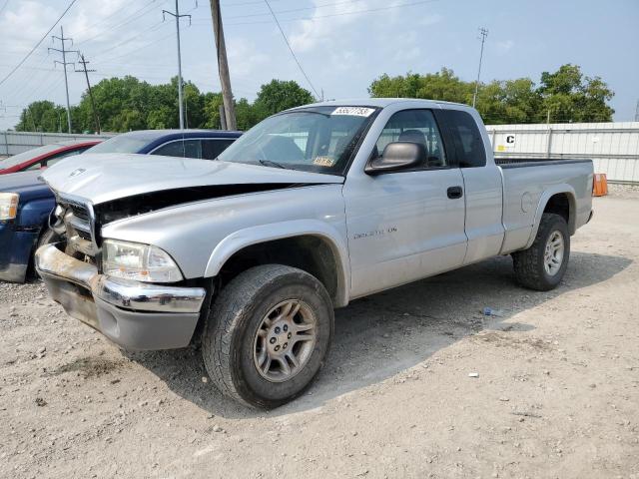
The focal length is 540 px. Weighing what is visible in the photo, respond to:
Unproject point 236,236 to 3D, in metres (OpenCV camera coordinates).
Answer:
(-0.46, -0.02, 3.01)

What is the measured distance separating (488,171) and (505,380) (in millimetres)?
1956

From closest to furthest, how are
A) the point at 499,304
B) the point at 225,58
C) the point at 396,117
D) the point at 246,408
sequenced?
the point at 246,408, the point at 396,117, the point at 499,304, the point at 225,58

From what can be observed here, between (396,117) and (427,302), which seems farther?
(427,302)

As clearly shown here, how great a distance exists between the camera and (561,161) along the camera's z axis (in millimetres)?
5926

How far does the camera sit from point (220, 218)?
2.99 m

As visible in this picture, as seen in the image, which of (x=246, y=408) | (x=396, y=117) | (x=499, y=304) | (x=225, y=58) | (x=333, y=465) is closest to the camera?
(x=333, y=465)

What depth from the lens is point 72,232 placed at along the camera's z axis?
11.5ft

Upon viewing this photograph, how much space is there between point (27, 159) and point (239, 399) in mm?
6281

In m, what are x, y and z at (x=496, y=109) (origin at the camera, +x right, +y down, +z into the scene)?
(20.84, -15.32, 63.84)

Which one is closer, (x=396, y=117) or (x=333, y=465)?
(x=333, y=465)

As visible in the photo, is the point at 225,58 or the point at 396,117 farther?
the point at 225,58

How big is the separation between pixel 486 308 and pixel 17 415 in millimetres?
3907

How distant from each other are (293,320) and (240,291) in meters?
0.47

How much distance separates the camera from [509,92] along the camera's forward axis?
64.1m

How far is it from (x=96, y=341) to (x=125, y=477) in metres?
1.90

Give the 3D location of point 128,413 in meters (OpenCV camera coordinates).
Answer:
(-1.15, 1.04, 3.26)

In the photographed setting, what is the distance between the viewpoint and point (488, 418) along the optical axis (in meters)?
3.19

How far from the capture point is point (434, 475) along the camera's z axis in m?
2.66

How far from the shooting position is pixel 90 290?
3.09 meters

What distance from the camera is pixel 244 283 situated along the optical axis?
10.3 feet

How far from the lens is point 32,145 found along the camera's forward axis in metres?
31.5

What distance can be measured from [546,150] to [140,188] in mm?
21765
